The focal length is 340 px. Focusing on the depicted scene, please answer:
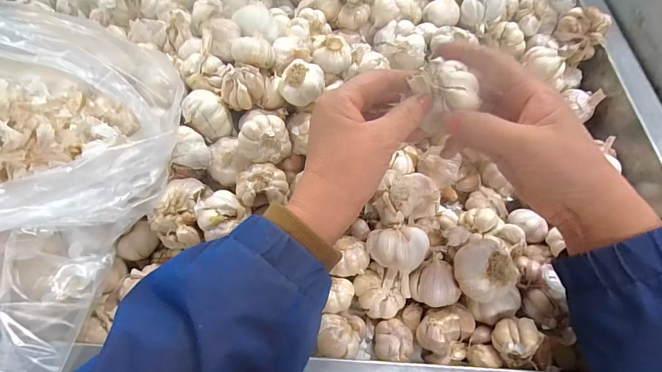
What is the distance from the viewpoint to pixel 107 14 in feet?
1.420

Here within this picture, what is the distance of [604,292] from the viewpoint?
0.710ft

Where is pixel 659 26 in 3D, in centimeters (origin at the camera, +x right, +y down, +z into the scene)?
(39.6, -19.2, 40.8)

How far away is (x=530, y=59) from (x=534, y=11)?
71 millimetres

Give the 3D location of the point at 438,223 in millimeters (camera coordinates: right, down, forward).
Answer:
(109, 38, 344)

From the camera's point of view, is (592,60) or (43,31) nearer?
(43,31)

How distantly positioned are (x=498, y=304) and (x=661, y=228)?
0.124m

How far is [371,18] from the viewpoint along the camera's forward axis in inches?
15.72

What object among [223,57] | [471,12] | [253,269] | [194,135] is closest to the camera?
[253,269]

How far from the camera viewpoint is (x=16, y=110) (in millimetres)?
261

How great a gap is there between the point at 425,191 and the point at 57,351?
0.322 meters

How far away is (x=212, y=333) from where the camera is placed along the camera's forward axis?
0.178 meters

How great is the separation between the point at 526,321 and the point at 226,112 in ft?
1.046

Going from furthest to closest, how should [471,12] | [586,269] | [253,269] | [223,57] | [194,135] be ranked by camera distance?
[471,12] → [223,57] → [194,135] → [586,269] → [253,269]

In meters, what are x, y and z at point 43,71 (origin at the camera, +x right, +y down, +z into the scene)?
(-0.272, -0.108, 0.320)

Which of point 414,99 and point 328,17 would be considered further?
point 328,17

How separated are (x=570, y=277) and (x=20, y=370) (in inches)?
14.84

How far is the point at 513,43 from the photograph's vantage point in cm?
40.8

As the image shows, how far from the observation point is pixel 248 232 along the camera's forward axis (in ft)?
0.694

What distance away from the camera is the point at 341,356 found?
27.6 centimetres

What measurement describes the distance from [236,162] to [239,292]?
0.161 m

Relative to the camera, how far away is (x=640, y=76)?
0.393 metres

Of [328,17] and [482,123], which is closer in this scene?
[482,123]
